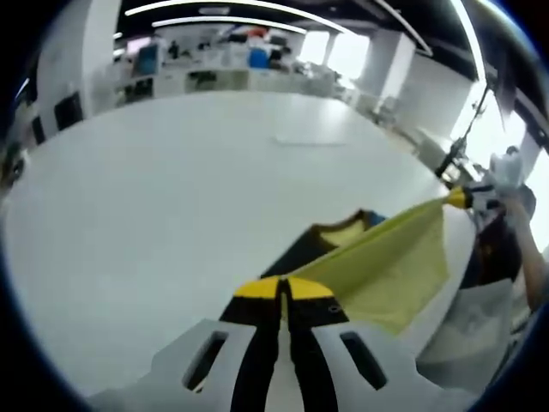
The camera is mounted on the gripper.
### From this vantage point, how far off is the white worktop @ (171, 198)?
About 11.2 inches

### From this vantage point, how far off is the spot at (302, 305)?
About 3.1 inches

### From this vantage point, how far off is the spot at (135, 148)?
About 14.2 inches

